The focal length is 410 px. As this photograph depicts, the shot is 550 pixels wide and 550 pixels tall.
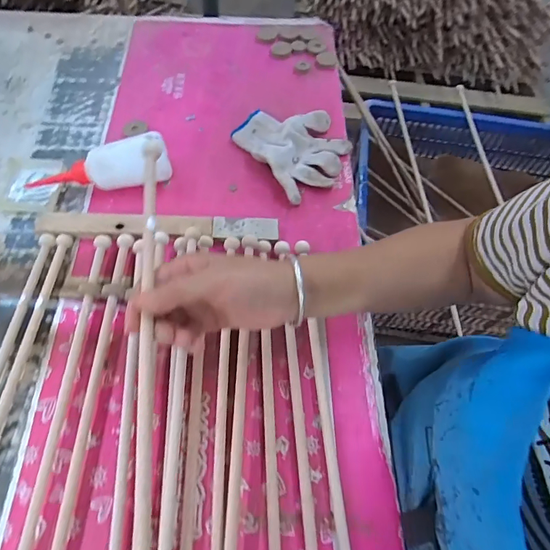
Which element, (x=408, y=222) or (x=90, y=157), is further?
(x=408, y=222)

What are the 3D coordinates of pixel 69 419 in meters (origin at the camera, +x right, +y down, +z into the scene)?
(-0.203, 0.142, 0.412)

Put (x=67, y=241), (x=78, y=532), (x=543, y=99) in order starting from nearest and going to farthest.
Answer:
(x=78, y=532)
(x=67, y=241)
(x=543, y=99)

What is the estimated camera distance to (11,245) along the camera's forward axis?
19.66 inches

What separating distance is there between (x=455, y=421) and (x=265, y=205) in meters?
0.342

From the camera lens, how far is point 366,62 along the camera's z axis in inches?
57.48

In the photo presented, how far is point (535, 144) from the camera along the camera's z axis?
3.390ft

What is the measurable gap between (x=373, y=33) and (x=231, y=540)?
1504 mm

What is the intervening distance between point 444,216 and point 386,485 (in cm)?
94.9

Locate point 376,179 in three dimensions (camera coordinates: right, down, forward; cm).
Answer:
(27.2, -25.7, 110.3)

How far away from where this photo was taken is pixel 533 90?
1506mm

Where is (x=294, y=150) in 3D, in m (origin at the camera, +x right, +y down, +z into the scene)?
(0.026, -0.172, 0.561)

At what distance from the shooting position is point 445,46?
1.356 metres

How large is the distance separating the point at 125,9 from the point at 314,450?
147.1 centimetres

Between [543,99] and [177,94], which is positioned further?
[543,99]

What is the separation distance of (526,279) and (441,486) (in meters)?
0.164

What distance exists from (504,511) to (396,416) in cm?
21.8

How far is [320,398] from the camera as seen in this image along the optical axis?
433 millimetres

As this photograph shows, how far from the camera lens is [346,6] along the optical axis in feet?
4.486

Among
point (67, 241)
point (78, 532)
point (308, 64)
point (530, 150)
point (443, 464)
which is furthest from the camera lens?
point (530, 150)

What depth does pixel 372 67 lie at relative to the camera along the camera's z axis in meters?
1.482

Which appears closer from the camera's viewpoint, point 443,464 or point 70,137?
point 443,464

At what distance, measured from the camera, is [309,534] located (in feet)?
1.246
